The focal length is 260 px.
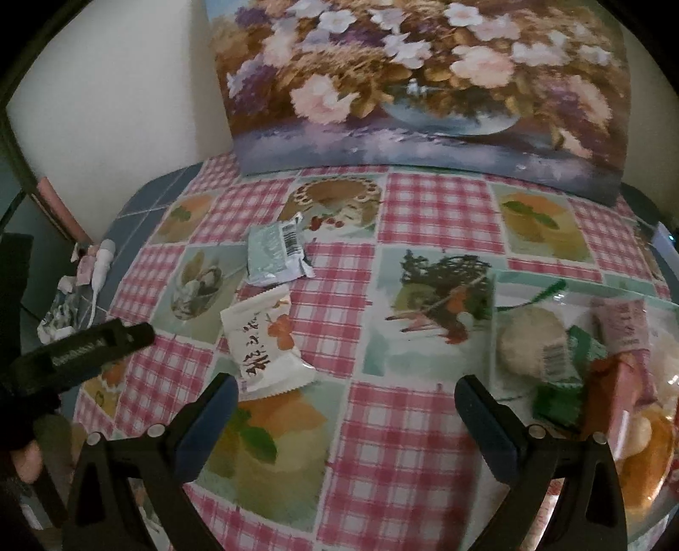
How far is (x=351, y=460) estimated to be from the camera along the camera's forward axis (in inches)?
5.76

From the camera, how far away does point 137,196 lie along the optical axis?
1.585 feet

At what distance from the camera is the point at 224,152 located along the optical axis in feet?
1.434

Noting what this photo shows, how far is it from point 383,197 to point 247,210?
172mm

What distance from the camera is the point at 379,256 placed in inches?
8.94

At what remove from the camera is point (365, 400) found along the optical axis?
0.548 ft

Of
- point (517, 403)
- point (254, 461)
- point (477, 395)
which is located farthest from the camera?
point (254, 461)

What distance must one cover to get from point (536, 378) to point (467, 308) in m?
0.080

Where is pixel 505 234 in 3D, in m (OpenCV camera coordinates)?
(0.159, -0.063, 0.216)

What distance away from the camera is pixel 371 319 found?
0.648 ft

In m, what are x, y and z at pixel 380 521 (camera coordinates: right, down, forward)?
(0.023, 0.143, 0.120)

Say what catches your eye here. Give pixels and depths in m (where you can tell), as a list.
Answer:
- clear tray [529, 292]
- pale green packet [276, 254]: 0.216 m
- flower painting [424, 84]: 0.213 m
- white snack packet [266, 344]: 0.179 m
- checked tablecloth [373, 449]: 0.148 m

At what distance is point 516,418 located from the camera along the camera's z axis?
0.217 ft

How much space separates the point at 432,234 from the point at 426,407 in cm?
15.4

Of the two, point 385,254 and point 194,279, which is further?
point 194,279

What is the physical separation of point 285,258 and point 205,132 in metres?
0.432

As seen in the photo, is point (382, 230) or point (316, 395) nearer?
point (316, 395)

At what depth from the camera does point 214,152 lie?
44.0cm
